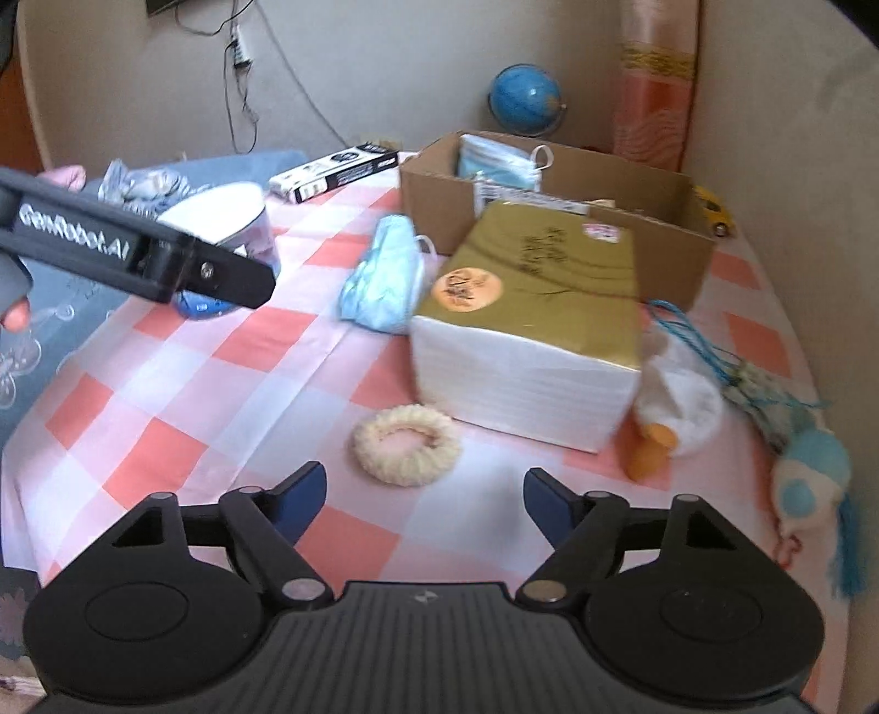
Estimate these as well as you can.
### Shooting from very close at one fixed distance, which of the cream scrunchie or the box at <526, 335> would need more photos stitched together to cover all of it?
The box

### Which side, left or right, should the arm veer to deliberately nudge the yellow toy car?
Right

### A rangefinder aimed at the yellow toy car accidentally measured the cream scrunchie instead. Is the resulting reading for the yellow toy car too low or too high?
Too low

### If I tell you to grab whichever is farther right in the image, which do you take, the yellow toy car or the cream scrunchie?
The yellow toy car

